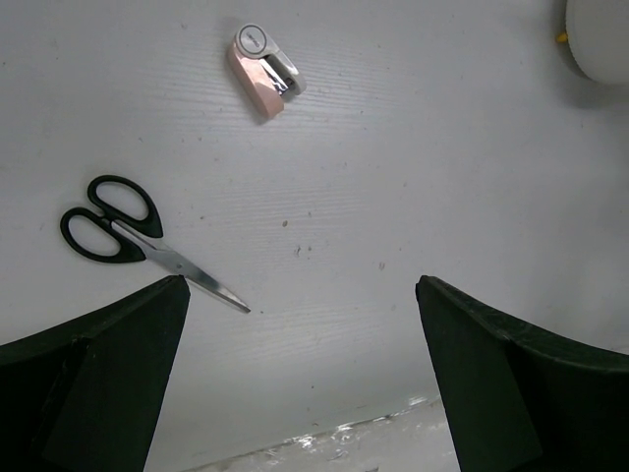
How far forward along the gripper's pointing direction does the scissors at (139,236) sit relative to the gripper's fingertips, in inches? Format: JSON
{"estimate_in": 4.1}
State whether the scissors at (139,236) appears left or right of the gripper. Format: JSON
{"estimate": "left"}
